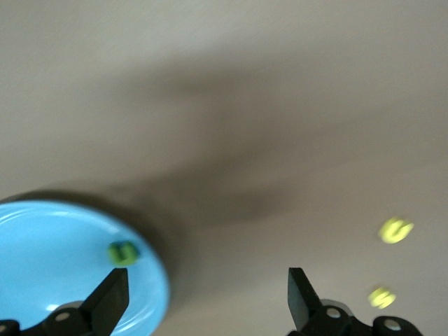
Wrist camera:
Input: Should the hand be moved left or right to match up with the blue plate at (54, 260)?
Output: left
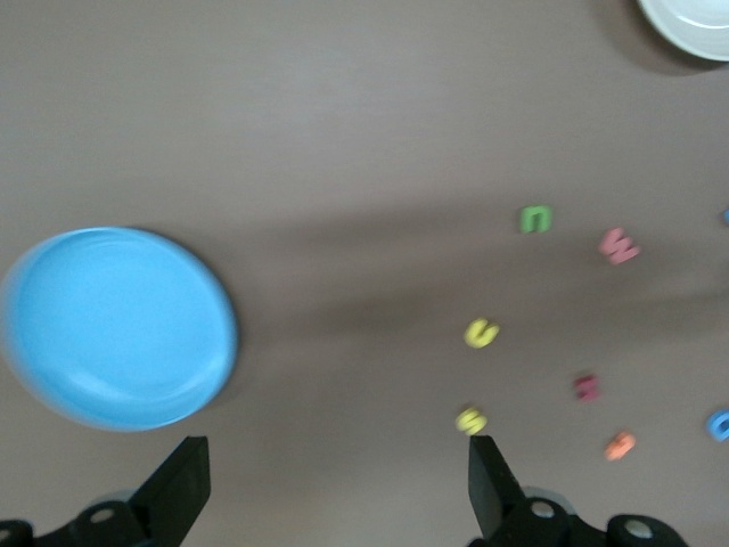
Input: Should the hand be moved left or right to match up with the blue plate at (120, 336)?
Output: left
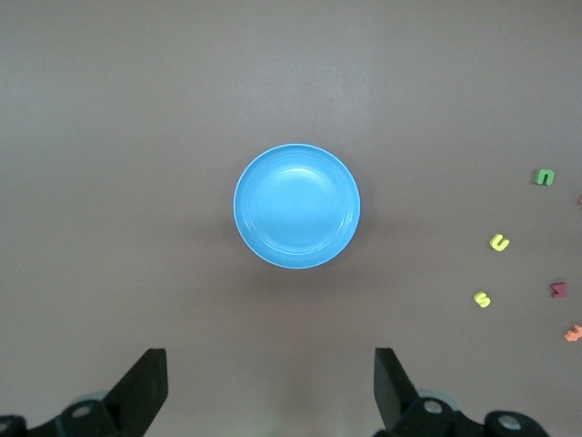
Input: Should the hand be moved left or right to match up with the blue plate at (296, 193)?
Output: right
